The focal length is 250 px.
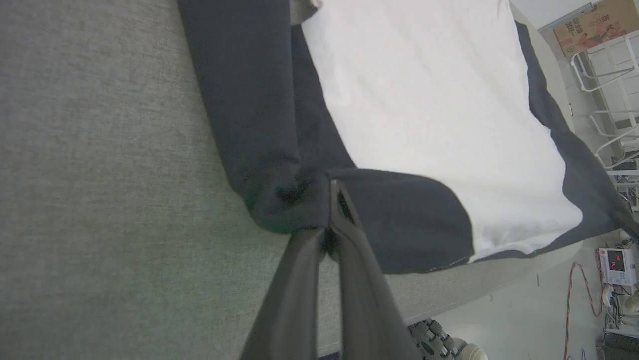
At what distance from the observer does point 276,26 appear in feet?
0.452

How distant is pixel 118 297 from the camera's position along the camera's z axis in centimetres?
9.6

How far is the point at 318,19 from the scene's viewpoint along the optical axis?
168 mm

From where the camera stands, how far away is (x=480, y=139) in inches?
9.79

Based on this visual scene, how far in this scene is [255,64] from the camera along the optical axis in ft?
0.432

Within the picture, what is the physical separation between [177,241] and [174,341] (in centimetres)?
4.4

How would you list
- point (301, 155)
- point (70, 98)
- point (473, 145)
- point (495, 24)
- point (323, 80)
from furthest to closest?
point (495, 24), point (473, 145), point (323, 80), point (301, 155), point (70, 98)

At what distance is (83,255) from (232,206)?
0.200 ft

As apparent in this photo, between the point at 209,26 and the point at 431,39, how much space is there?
21.1cm

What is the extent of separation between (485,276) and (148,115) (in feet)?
0.995

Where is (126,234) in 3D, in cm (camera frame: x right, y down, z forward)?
(-8.1, 2.6, 10.1)

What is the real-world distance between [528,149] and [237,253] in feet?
1.132

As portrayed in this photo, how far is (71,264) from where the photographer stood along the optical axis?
0.090m

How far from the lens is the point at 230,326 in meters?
0.118

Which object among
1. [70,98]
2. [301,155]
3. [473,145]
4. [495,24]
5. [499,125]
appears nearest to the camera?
[70,98]

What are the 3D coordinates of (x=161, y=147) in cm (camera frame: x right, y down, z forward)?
(-7.3, -1.1, 11.3)

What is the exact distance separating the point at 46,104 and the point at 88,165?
29mm

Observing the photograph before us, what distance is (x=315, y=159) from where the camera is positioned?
0.494 ft

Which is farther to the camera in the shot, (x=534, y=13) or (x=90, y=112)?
(x=534, y=13)

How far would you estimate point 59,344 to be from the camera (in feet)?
0.282

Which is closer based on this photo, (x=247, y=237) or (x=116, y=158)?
(x=116, y=158)

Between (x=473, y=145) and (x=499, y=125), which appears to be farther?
(x=499, y=125)

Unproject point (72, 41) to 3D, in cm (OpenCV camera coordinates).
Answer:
(-10.7, -5.7, 10.0)
